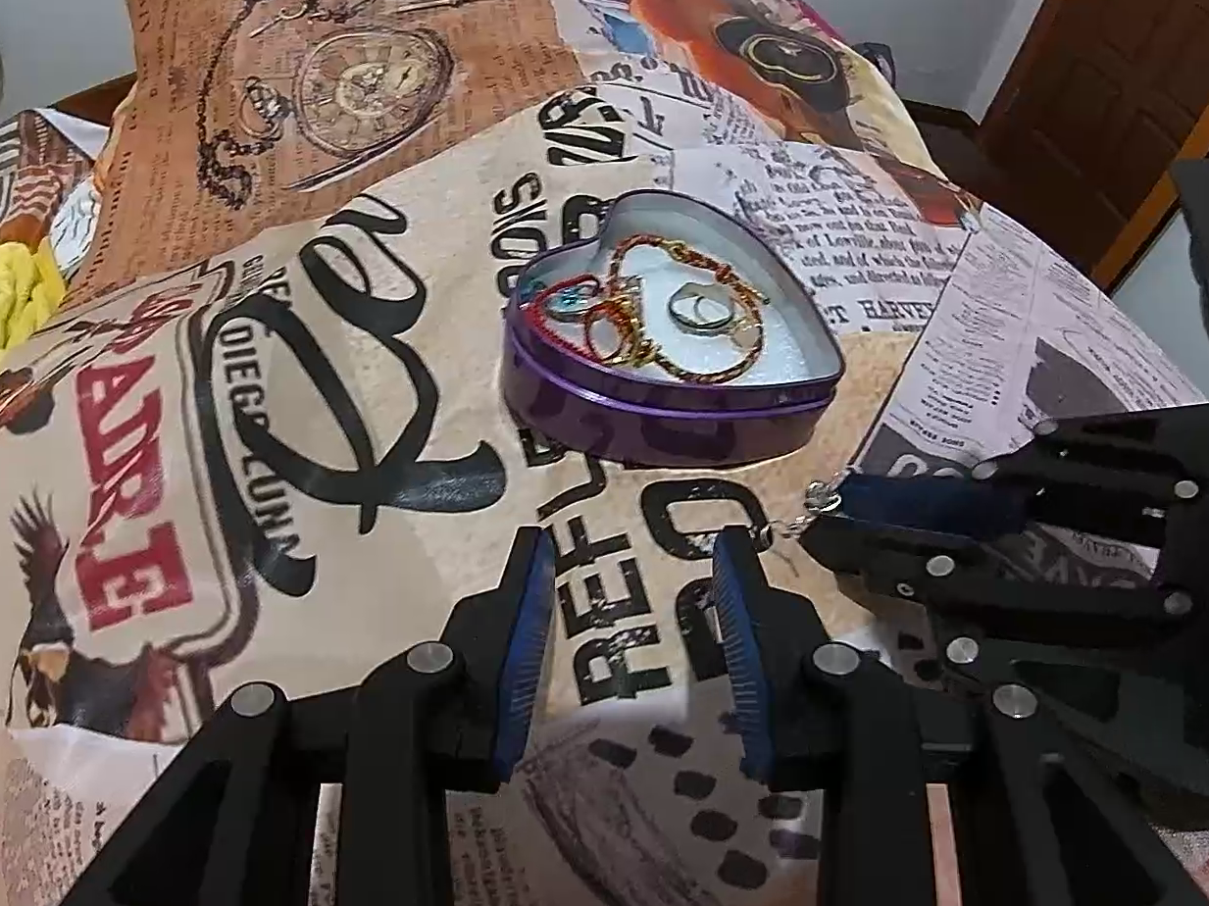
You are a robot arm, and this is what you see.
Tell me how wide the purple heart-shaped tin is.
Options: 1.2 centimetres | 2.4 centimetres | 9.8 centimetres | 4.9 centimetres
9.8 centimetres
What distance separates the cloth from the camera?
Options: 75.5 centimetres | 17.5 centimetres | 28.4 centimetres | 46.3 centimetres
17.5 centimetres
